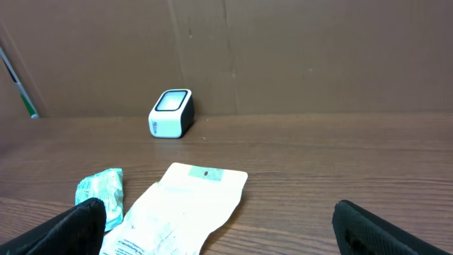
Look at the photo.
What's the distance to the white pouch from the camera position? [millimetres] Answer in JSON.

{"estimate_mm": 315}

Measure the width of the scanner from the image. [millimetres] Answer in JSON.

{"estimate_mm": 113}

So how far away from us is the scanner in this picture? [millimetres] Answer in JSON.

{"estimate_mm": 558}

